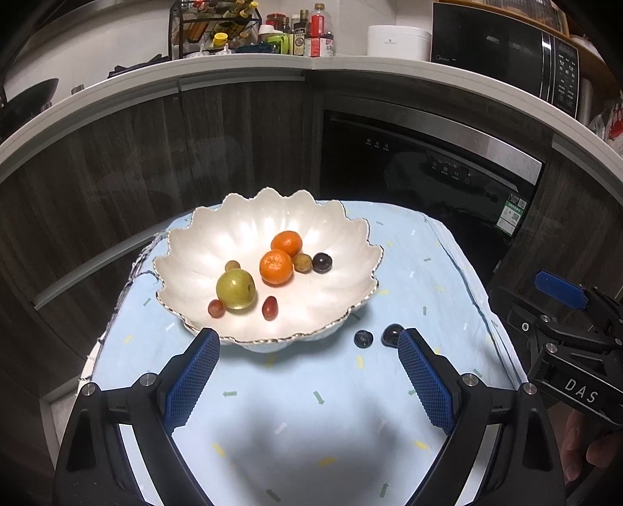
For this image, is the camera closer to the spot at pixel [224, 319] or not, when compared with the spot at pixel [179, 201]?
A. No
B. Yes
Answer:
B
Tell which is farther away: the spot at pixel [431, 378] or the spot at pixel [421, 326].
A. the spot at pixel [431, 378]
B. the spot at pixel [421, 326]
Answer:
B
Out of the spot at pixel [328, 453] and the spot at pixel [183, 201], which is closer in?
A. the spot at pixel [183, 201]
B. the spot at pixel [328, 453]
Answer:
B
